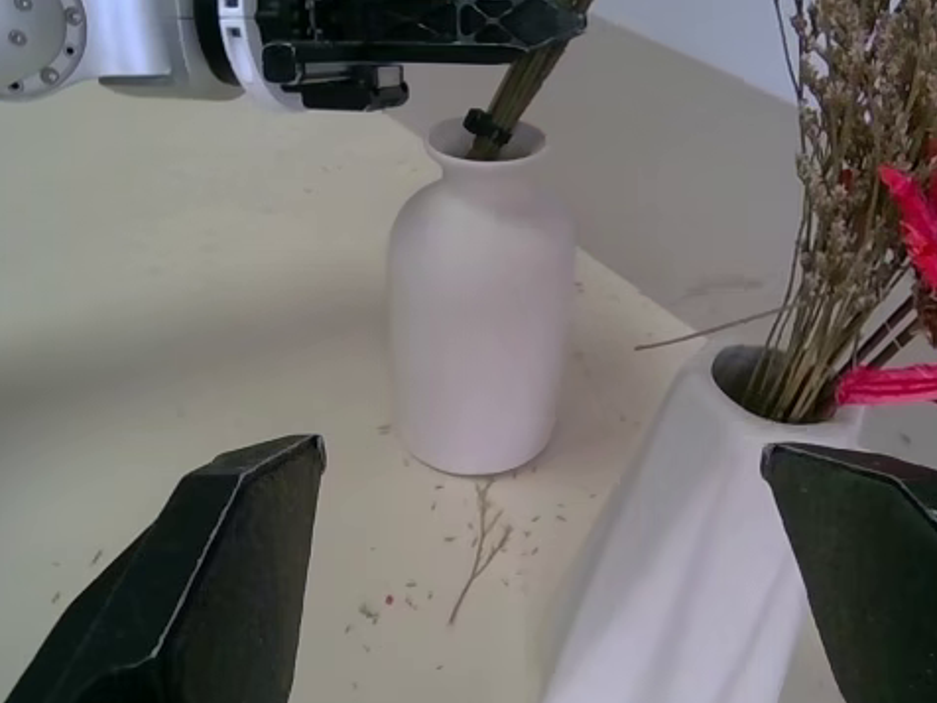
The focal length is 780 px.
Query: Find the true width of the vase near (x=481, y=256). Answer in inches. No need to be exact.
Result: about 3 inches
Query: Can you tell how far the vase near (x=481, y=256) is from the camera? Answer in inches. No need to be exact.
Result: about 11 inches
